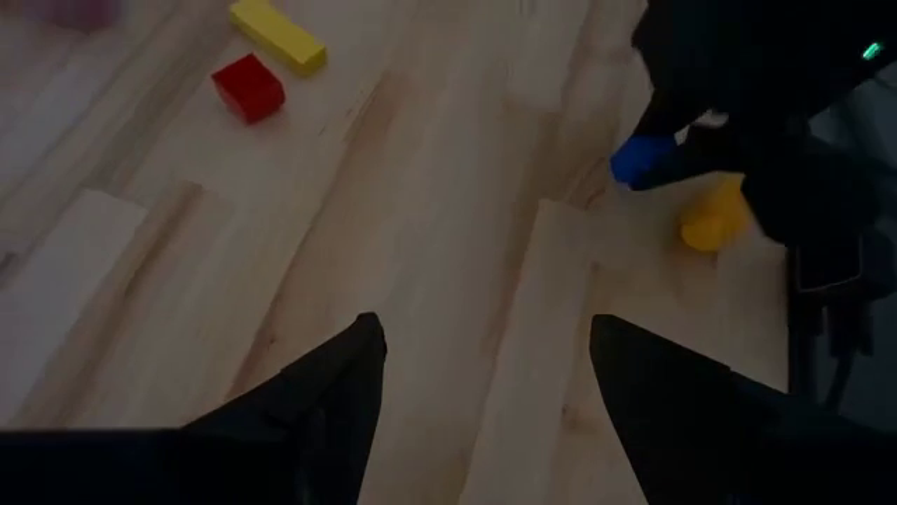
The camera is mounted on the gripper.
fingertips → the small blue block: 9.6 inches
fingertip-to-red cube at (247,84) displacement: 5.7 inches to the left, 2.4 inches up, 8.5 inches forward
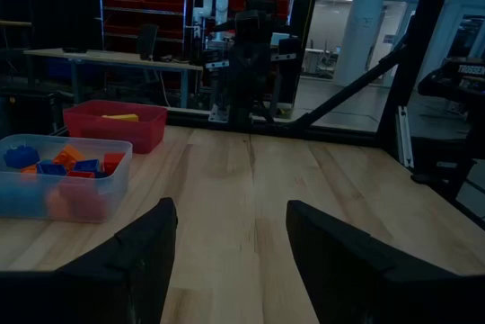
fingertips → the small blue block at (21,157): 16.3 inches
